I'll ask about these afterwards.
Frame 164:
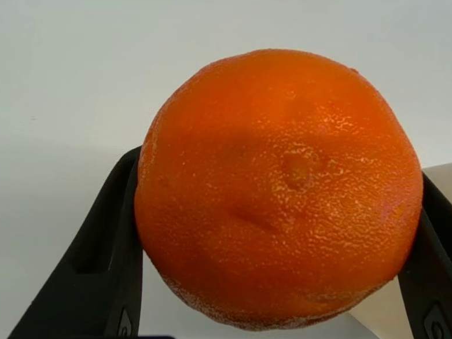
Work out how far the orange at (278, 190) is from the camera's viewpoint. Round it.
about 7 centimetres
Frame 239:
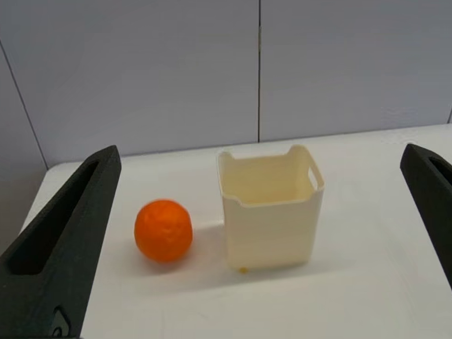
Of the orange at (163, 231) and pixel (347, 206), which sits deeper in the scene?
pixel (347, 206)
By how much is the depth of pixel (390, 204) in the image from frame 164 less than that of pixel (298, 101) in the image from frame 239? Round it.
62 centimetres
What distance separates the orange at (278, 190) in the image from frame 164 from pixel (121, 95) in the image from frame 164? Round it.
about 20 centimetres
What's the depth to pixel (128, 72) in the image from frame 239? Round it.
about 62 centimetres
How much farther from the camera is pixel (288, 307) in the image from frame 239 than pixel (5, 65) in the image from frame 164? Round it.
18 centimetres
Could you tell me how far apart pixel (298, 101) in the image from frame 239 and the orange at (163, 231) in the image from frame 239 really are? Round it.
about 38 centimetres
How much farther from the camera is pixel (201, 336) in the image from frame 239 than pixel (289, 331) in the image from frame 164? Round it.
16 centimetres
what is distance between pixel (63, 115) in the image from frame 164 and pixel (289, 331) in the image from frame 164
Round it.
about 20 centimetres
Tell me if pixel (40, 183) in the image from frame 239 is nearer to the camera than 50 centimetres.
no
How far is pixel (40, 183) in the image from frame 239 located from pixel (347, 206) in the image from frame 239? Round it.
about 56 centimetres
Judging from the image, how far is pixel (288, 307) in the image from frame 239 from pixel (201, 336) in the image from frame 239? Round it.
about 10 centimetres
